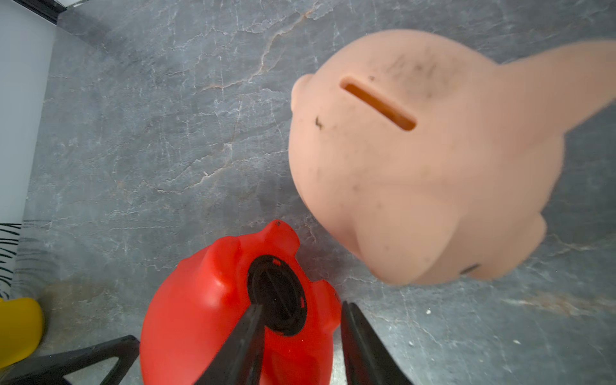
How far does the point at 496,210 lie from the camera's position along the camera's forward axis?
0.217ft

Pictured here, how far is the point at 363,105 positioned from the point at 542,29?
16.3 cm

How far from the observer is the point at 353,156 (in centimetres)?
7.7

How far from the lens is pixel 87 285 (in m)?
0.291

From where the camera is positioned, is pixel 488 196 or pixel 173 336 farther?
pixel 173 336

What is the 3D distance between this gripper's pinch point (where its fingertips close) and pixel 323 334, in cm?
3.4

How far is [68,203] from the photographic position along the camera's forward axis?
329mm

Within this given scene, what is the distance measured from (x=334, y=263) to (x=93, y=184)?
1.169 ft

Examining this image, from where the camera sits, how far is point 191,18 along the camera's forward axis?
265 mm

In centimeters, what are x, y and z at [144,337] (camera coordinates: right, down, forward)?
(-8.0, 6.9, 10.9)

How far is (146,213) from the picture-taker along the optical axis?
26.2 centimetres

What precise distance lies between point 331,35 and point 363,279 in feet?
0.645

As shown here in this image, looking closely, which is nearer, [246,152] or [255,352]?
[255,352]

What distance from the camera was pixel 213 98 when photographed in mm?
239

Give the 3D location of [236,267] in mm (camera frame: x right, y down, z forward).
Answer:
(-31, 34, 104)

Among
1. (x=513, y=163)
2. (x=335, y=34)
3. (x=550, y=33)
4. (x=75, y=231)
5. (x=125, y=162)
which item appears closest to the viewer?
(x=513, y=163)

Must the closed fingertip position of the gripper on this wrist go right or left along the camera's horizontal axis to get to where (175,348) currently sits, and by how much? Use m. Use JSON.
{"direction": "left", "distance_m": 0.060}

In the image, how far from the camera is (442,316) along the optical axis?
14.4 cm

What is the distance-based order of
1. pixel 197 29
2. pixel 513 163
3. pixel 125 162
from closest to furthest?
pixel 513 163 → pixel 197 29 → pixel 125 162

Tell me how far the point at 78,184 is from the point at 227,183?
28.1cm

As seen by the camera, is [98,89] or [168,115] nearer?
[168,115]

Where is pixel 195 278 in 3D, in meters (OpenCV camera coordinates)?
(-0.050, 0.038, 0.102)

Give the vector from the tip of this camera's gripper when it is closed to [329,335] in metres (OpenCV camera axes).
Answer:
(0.011, 0.026, 0.030)

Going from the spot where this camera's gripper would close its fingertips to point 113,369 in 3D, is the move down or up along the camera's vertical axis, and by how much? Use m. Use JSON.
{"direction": "down", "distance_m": 0.072}

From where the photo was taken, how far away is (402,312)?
153 mm

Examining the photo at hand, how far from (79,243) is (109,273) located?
0.082 meters

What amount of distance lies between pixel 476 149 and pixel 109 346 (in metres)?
0.241
